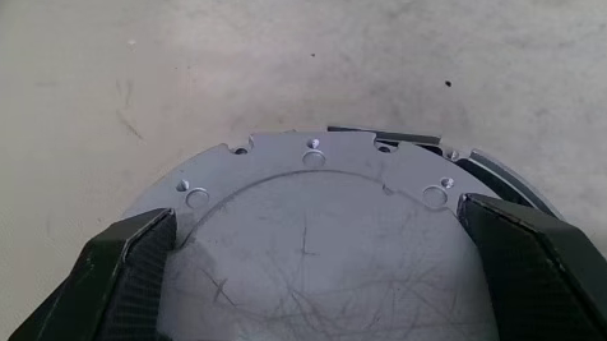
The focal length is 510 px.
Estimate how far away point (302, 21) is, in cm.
17.9
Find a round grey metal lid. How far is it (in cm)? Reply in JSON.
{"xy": [325, 321], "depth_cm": 8.6}
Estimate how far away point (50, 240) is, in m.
0.136
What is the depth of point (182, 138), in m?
0.154
